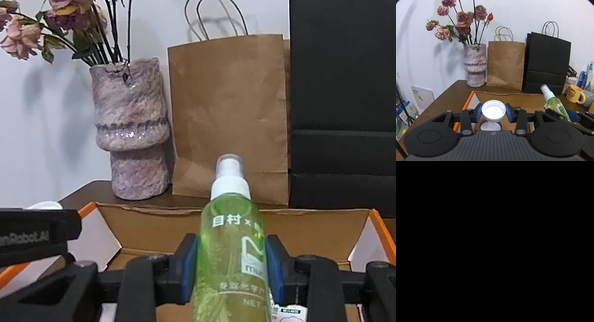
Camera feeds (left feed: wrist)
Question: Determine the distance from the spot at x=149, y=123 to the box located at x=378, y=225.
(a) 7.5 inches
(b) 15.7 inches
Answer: (b)

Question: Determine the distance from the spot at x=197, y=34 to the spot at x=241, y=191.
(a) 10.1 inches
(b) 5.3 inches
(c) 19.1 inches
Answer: (c)

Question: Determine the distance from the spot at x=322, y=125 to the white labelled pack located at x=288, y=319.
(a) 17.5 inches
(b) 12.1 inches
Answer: (b)

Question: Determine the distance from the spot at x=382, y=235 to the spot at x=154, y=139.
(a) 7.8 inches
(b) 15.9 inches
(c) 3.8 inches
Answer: (b)

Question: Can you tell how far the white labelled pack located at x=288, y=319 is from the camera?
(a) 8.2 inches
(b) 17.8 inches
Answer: (a)

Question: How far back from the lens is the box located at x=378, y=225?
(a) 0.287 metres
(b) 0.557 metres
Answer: (a)

